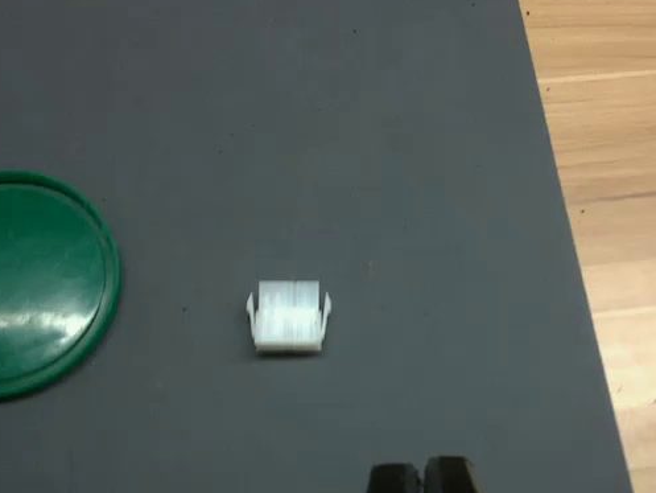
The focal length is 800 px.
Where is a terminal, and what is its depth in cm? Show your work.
Pixel: (289, 316)
Edge pixels: (250, 317), (328, 317)
Size in the image = 328 − 250 = 78 px
Actual size ≈ 2.9 cm
Distance from the camera = focal length × actual size / size in the image = 800 × 2.9 / 78 = 29.7 cm
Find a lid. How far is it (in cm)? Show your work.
Pixel: (25, 283)
Edge pixels: (40, 175), (40, 389)
Size in the image = 389 − 175 = 214 px
Actual size ≈ 8.2 cm
Distance from the camera = focal length × actual size / size in the image = 800 × 8.2 / 214 = 30.7 cm
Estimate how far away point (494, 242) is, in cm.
32.3
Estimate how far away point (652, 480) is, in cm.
29.5
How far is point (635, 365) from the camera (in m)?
0.309
